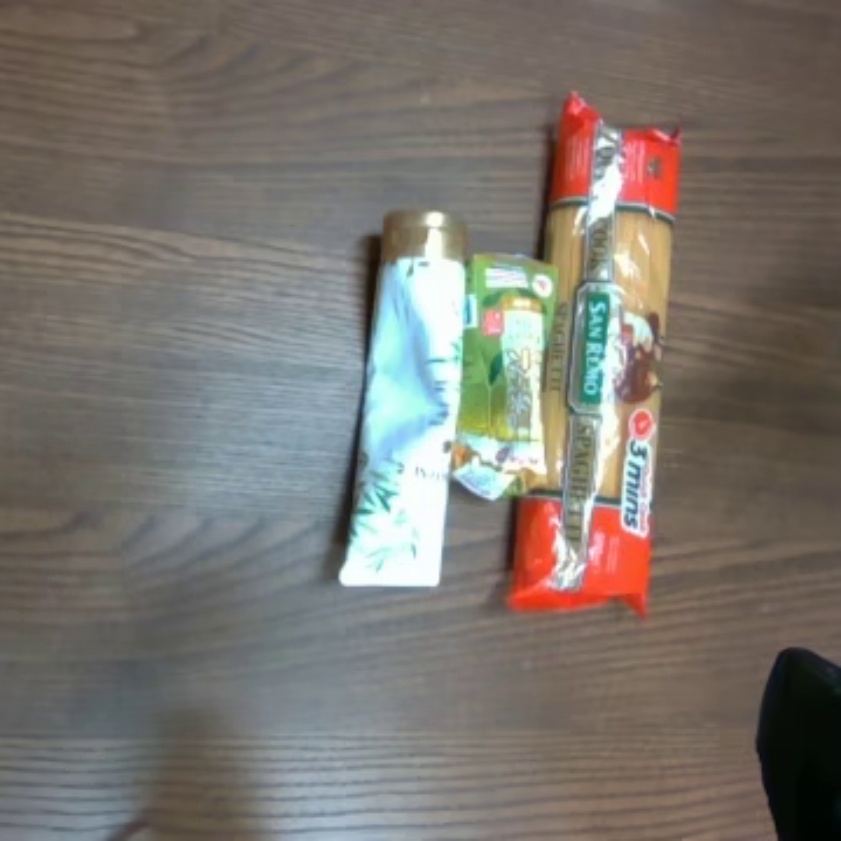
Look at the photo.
I need to know whether the green packet located at <498, 466> is less than 20 centimeters from the hand's fingertips. Write 1 for yes and 0 for no.
=> 0
